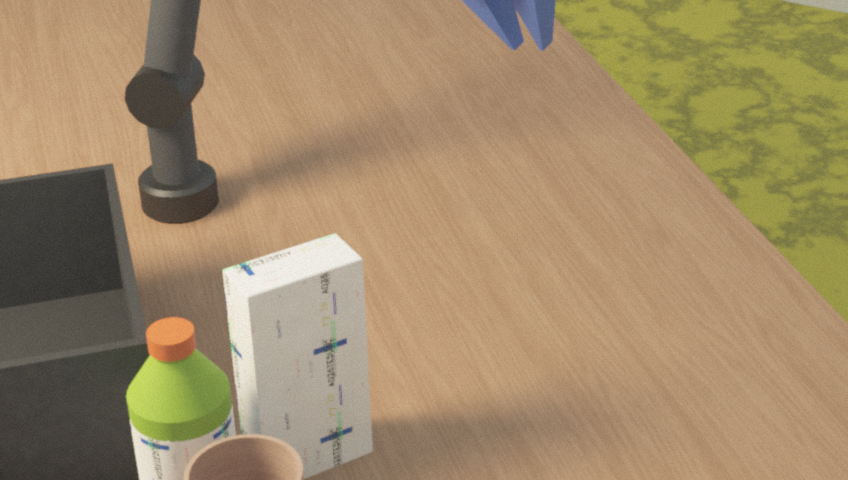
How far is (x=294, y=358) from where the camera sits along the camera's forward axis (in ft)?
3.223

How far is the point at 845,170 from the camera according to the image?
3.103 meters

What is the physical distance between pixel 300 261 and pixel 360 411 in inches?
5.16

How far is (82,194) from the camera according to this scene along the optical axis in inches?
46.88

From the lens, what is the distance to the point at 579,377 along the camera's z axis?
1133 millimetres

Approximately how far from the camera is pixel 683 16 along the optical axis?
380.7 centimetres

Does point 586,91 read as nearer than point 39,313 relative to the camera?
No

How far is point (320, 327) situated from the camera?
0.982 metres

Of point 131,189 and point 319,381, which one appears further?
point 131,189

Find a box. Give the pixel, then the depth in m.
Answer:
[303, 350], 0.983 m

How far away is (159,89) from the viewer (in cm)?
126.9

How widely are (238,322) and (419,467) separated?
7.06 inches

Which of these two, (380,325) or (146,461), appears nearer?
(146,461)

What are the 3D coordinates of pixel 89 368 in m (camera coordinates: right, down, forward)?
(-0.224, 0.086, 0.977)

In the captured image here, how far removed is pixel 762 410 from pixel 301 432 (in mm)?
347

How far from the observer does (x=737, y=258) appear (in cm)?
127.1

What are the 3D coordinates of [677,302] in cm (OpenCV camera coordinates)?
(21.1, 5.2, 121.6)

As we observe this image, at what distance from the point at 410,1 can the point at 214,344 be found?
2.345 feet
